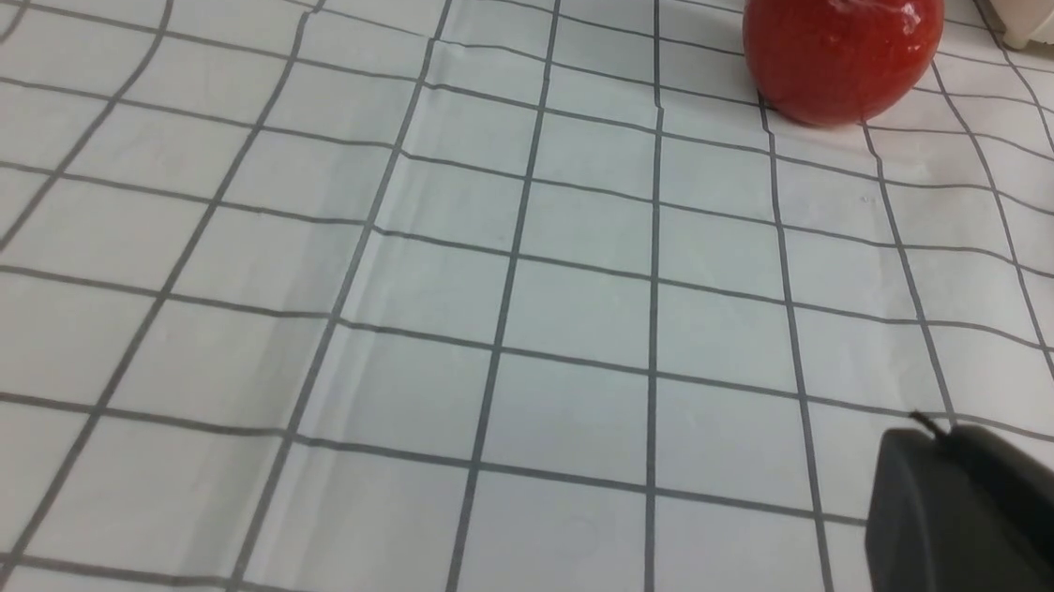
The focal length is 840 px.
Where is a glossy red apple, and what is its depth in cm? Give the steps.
Position in the image: (843, 26)
Opposite edges: (743, 27), (943, 27)
Span in the image = 943 - 743 = 200 px
Real span ~ 7.0 cm
Distance = focal length * real span / span in the image = 840 * 7.0 / 200 = 29.4 cm
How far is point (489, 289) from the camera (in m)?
0.239
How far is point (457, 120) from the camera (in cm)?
28.8
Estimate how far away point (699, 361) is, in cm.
24.0
